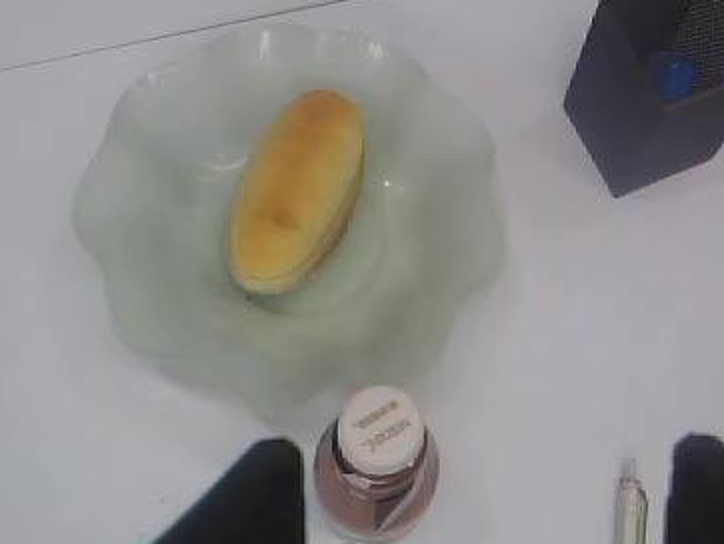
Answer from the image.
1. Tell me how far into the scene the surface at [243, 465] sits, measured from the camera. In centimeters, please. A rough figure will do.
11 centimeters or so.
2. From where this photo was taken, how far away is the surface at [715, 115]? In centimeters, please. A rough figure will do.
The surface at [715, 115] sits about 51 centimeters away.
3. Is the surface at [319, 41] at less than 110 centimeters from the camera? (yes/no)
Yes
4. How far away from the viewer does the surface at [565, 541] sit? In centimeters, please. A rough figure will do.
Estimated at 51 centimeters.
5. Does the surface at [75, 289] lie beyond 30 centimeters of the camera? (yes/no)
Yes
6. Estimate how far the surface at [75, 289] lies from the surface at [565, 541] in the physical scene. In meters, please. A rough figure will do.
The distance is about 0.29 meters.
